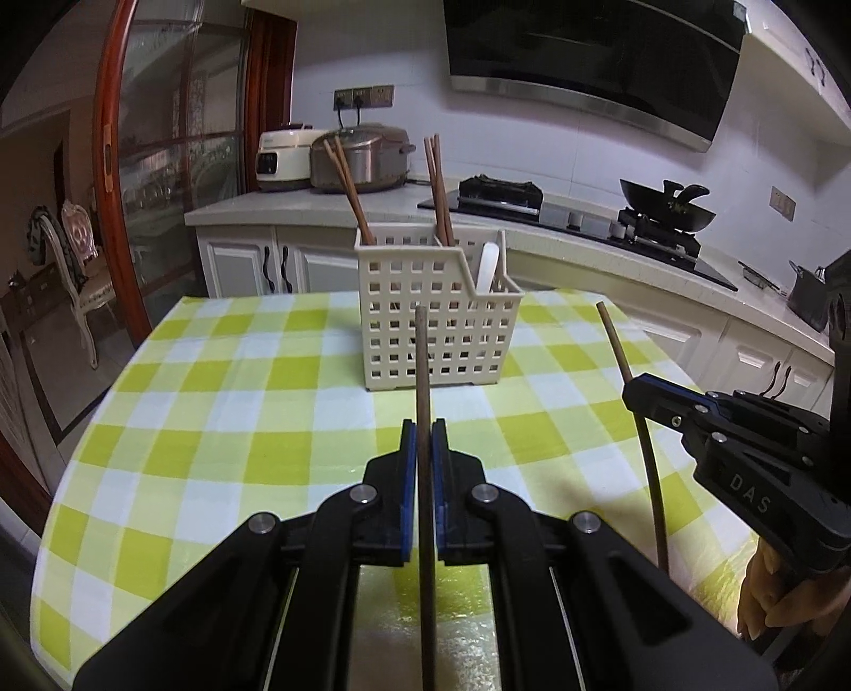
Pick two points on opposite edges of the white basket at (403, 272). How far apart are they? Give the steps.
Real size ≈ 14.0 cm
Edge pixels: (360, 307), (520, 298)
Apparent size = √((520 − 360)² + (307 − 298)²) = 160 px
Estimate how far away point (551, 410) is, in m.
0.32
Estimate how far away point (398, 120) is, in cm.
100.4
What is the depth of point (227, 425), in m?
0.27
